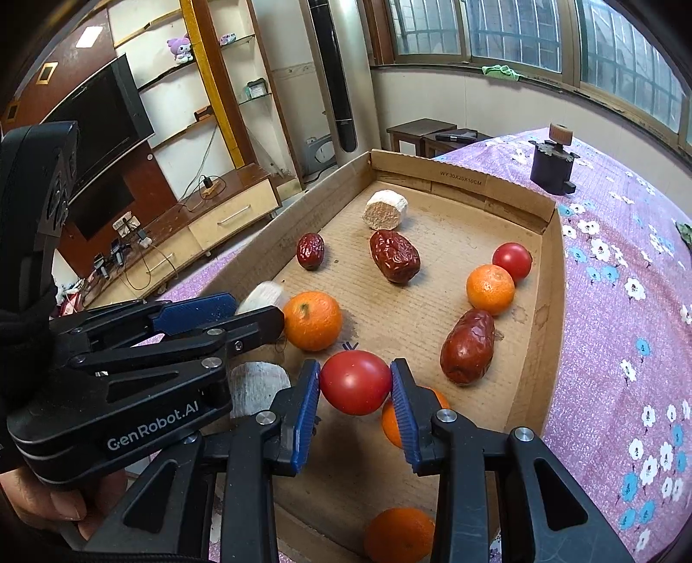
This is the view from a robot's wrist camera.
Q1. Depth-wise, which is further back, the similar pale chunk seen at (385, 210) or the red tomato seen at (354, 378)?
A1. the similar pale chunk

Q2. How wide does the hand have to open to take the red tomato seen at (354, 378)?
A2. 2.9cm

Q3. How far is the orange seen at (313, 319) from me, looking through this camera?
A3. 14.3cm

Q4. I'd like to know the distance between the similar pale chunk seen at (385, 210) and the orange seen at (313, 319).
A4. 11.5cm

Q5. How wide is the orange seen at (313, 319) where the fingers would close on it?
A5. 3.2cm

